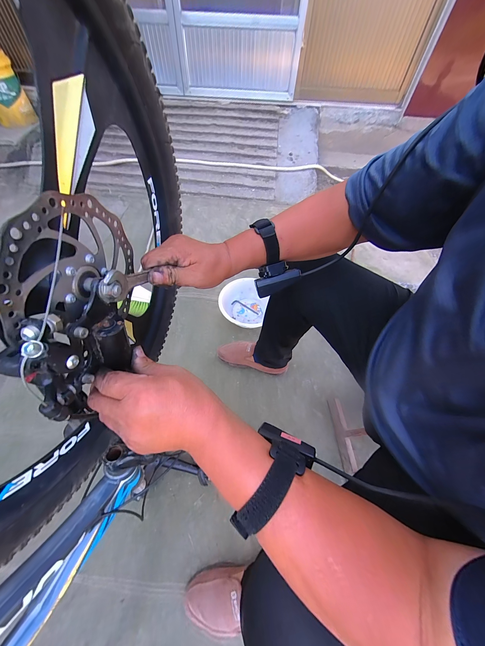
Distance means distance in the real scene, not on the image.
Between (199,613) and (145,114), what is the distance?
35.09 inches

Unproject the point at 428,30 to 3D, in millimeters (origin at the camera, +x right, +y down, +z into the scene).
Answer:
(1099, -1732, 1335)

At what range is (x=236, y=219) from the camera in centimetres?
141.1

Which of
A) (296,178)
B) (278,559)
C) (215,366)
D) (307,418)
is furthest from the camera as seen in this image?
(296,178)

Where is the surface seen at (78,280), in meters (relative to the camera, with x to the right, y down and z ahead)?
(-0.150, -0.038, 0.206)

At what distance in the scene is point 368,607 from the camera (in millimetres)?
150

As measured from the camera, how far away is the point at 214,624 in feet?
1.543

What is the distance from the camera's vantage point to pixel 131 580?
52.4 centimetres

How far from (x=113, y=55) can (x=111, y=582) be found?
0.924 m

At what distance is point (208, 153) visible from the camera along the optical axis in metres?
1.583

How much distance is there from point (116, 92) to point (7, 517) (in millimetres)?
438

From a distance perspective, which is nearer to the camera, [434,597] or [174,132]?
[434,597]

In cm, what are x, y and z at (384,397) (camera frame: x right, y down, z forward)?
(18.2, 9.6, 29.1)

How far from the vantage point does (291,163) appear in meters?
1.537

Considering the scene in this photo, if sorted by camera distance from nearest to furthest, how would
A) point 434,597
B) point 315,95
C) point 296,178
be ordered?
point 434,597, point 296,178, point 315,95

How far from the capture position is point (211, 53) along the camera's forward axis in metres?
1.668

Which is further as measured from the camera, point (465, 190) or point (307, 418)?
point (307, 418)

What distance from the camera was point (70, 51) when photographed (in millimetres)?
192

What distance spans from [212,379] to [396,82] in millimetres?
2257

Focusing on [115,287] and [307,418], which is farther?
[307,418]

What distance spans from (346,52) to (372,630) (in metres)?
2.648

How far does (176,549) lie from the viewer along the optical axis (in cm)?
55.6

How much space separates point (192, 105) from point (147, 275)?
2.170m
